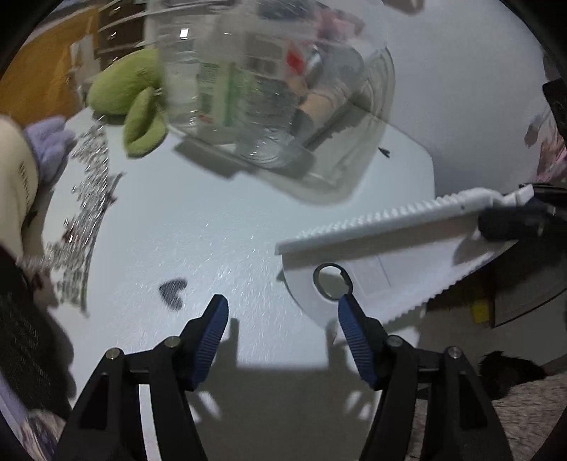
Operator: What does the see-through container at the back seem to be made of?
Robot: It seems to be made of clear plastic.
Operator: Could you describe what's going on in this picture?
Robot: A dark gripper reaches over a white tabletop, where a white tray-like object with a small dark ring on it is tilted up, with another dark device at its far end. Behind it are a clear plastic container holding assorted items, a green plush-looking object and a strip of silvery, sparkly material.
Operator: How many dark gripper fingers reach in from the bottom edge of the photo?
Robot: Two dark gripper fingers reach in from the bottom edge.
Operator: Pick the nearer of the spot at pixel (x=175, y=399) and the spot at pixel (x=235, y=95).
Robot: That would be the spot at pixel (x=175, y=399).
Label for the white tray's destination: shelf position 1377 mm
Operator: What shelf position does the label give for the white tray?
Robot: 1377 mm
